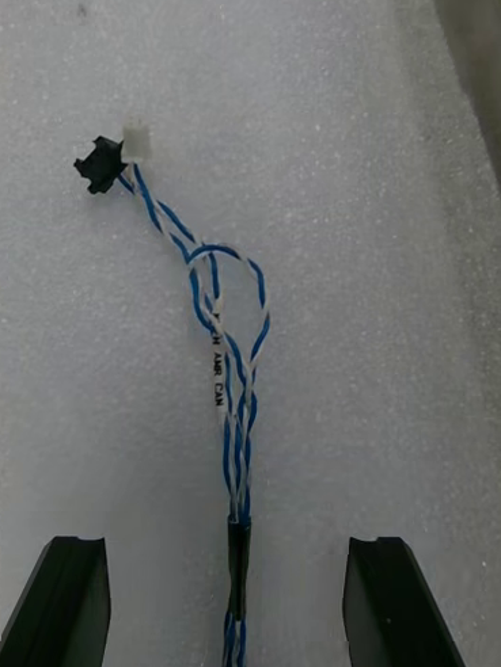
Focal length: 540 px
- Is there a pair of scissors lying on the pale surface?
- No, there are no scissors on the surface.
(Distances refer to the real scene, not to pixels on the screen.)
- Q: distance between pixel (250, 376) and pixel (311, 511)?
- 32 mm
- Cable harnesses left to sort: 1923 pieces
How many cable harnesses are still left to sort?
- 1923 pieces
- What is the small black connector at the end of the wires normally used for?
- Joining wires electrically
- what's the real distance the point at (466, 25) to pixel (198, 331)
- 84 mm
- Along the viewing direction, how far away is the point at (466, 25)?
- 106 mm
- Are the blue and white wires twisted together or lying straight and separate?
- The blue and white wires are twisted together.
